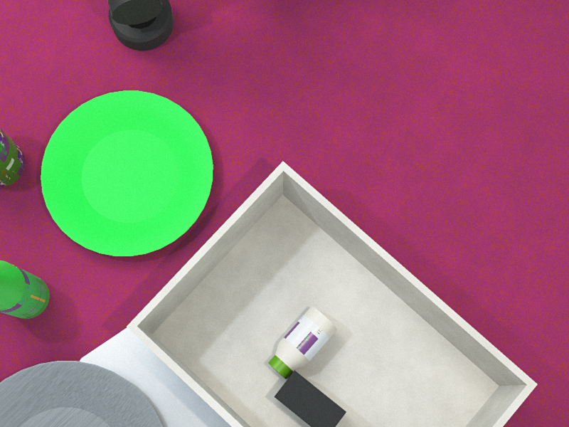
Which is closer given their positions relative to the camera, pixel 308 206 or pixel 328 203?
pixel 328 203

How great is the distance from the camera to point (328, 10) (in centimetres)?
112.6

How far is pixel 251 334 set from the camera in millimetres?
1024

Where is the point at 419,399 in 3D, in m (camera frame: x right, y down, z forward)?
(0.167, 0.231, 1.008)

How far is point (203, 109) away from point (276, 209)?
6.69 inches

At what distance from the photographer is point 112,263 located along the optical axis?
3.433 ft

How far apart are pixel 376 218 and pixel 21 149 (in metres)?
0.48

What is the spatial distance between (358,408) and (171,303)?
0.27m

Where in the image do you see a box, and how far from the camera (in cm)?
(309, 402), 95.2 cm

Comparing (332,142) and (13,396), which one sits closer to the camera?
(13,396)

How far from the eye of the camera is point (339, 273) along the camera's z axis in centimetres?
104.1

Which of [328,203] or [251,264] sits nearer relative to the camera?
[328,203]

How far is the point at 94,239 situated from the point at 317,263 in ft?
0.94

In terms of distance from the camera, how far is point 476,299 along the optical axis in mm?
1040

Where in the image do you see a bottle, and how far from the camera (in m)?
(302, 342), 0.980 m

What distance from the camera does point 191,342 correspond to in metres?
1.02

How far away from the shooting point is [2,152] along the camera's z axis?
0.99 m

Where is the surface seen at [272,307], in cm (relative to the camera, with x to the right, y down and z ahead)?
(-1.5, 12.0, 103.1)

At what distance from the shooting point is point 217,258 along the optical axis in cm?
101.1
